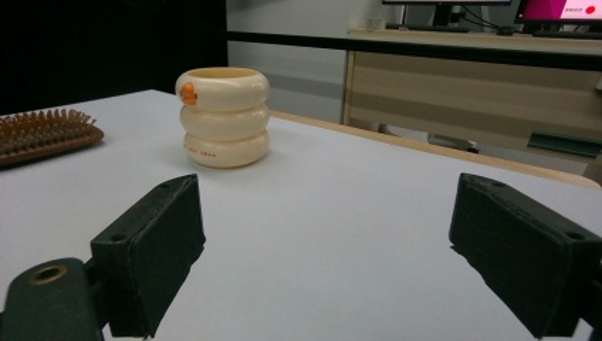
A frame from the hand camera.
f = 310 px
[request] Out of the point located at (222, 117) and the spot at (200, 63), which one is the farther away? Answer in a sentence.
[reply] My answer is the spot at (200, 63).
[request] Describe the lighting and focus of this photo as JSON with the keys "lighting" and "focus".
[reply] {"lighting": "rather dim and uneven, with a very dark area at the upper left", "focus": "slightly soft overall"}
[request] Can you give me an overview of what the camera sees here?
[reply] Two dark gripper jaws reach in over a white tabletop, which holds a cream container shaped like stacked rings and a brown bristled brush at the left edge. Behind the table is a desk with monitors on it, partly cut off by the top of the picture.
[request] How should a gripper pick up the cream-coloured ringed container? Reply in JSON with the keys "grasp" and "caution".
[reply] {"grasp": "close the jaws around opposite sides of the rounded body", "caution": "keep it upright and squeeze gently so it does not tip or slip"}
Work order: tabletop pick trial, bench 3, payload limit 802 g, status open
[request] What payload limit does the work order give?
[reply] 802 g
